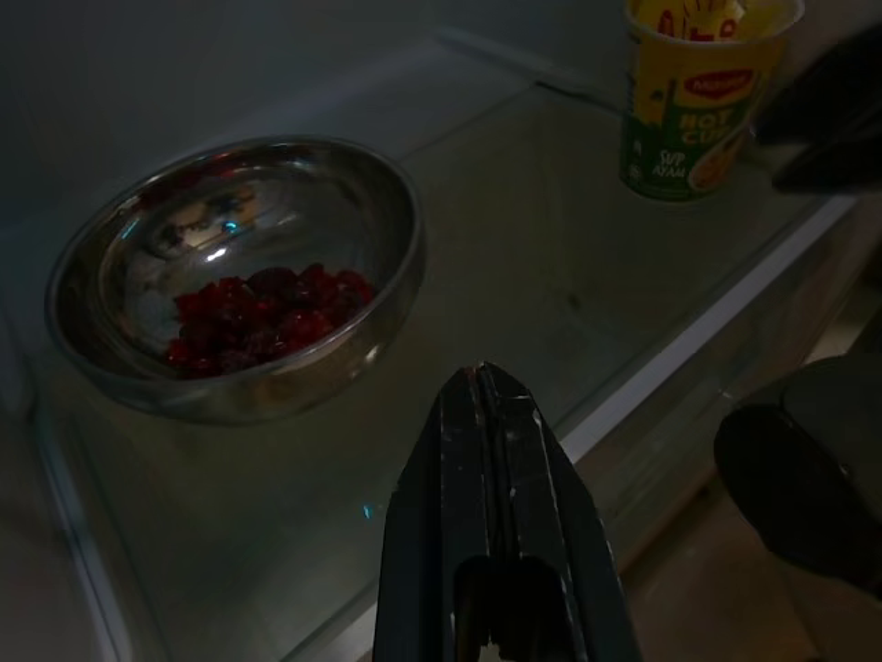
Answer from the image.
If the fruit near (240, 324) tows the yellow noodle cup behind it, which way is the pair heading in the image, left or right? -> Left.
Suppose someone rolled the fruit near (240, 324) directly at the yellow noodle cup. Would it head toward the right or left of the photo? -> Right.
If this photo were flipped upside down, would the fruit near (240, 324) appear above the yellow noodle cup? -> Yes.
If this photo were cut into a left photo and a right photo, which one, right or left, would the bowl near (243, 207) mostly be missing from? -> Right.
